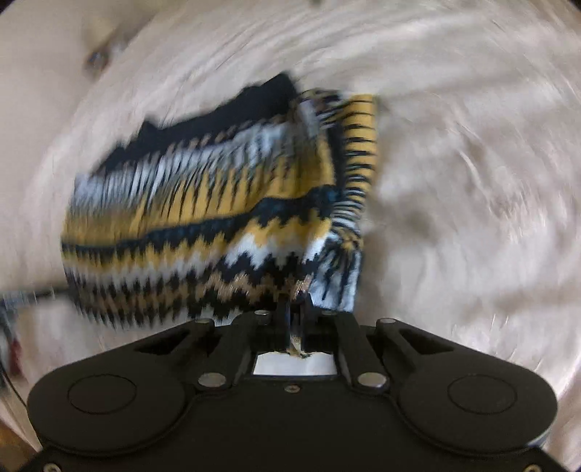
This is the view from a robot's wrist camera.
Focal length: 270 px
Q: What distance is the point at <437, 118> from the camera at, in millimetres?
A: Somewhere near 184 millimetres.
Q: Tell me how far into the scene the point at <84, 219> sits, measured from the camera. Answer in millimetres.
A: 278 millimetres.
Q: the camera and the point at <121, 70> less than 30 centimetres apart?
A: nope
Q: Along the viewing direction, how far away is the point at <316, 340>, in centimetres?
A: I'd say 9.2 centimetres.
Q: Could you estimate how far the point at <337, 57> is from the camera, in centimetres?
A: It's 25.8 centimetres away.
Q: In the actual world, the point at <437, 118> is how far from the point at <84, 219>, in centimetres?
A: Best guess: 41.3 centimetres.
